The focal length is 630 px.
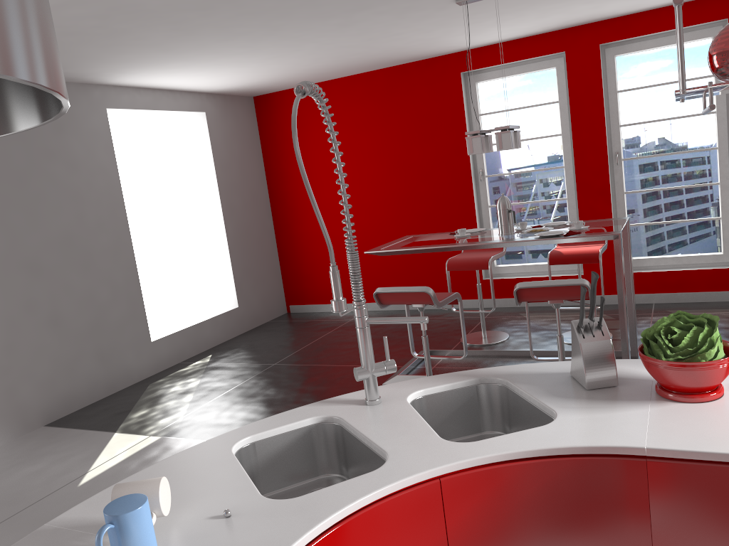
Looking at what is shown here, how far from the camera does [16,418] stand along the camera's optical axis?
4592 mm

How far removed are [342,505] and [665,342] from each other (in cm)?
91

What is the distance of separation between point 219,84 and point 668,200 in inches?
173

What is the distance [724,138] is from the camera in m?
5.48

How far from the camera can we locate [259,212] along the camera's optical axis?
7354mm

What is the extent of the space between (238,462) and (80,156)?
438 centimetres

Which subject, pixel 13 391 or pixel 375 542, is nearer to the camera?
pixel 375 542

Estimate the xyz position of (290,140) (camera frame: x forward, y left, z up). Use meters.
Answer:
(7.25, 0.85, 1.52)

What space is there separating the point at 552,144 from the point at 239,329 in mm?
3785

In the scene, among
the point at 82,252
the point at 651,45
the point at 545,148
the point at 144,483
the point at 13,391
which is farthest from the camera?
the point at 545,148

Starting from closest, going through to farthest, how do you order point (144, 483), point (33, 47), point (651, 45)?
1. point (33, 47)
2. point (144, 483)
3. point (651, 45)

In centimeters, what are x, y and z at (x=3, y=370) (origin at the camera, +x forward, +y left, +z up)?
(453, 258, -70)

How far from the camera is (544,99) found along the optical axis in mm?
6079

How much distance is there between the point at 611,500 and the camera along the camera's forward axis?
4.68ft

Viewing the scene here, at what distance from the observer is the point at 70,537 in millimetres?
1328

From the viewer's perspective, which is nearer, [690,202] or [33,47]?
[33,47]

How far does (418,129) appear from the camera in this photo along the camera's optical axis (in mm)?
6560

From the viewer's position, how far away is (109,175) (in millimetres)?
5455

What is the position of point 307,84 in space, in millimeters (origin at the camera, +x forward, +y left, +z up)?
(1597, 143, 476)

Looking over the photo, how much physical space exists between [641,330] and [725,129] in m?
1.97

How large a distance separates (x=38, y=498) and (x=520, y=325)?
158 inches

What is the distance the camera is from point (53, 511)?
338cm

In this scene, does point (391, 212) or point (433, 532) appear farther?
point (391, 212)
